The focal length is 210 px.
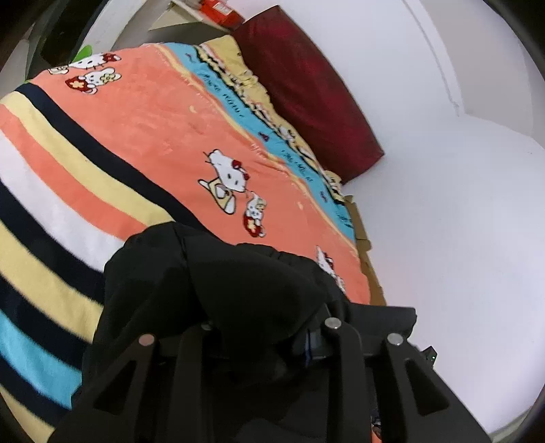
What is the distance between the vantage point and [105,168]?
223 millimetres

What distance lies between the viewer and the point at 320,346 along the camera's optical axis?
0.072 metres

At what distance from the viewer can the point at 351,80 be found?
3.768 ft

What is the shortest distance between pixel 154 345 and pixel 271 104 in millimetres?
1382

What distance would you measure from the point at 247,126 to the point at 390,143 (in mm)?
1347

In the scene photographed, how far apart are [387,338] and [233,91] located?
1052mm

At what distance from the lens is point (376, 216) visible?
1.330 meters

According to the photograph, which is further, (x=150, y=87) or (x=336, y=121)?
(x=336, y=121)

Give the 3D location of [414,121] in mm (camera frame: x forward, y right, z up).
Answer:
(1272, 1209, 905)

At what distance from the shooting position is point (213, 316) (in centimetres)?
7.8

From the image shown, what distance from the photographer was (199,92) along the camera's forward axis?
572 mm

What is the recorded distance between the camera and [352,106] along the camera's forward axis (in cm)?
122.2

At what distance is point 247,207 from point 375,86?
4.811 feet

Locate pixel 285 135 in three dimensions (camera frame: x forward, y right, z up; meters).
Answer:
(1.169, 0.096, 0.567)

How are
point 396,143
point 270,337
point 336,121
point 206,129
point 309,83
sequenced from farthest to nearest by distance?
point 396,143
point 336,121
point 309,83
point 206,129
point 270,337

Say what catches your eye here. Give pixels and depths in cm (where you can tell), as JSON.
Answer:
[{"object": "striped orange cartoon-cat blanket", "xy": [143, 129], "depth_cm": 30.5}, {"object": "dark red pillow", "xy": [306, 85], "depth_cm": 111.3}, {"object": "large black garment", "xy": [211, 286]}]

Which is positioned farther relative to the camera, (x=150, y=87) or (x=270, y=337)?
(x=150, y=87)

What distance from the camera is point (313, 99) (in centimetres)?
118.0
